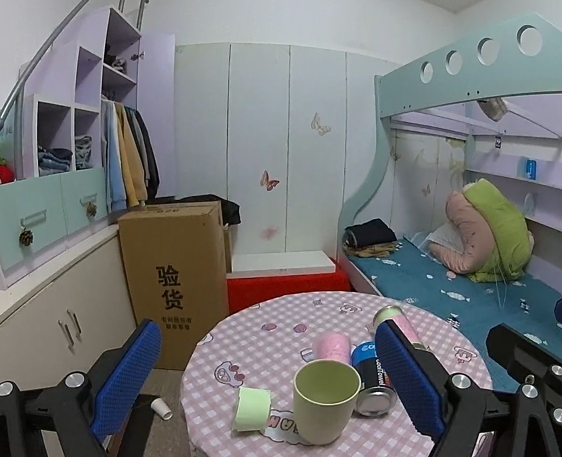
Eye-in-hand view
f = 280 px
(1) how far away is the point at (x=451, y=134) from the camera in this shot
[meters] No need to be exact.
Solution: approximately 1.89 meters
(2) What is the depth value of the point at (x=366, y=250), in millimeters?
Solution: approximately 1745 millimeters
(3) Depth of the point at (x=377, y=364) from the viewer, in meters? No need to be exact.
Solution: approximately 0.36 meters
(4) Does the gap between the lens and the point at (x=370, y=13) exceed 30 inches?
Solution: yes
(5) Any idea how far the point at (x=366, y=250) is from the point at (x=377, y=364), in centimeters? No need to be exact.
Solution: approximately 144 centimeters
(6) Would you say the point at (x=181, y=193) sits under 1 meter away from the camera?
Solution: no
